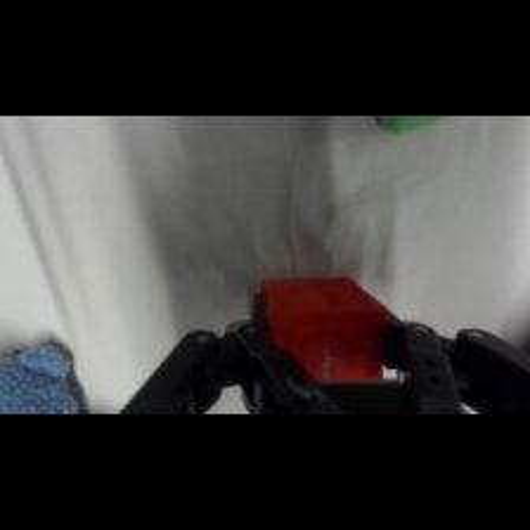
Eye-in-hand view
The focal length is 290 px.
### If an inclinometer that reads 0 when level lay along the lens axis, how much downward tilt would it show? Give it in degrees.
74°

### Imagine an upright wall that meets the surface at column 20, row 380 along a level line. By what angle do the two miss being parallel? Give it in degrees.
20°

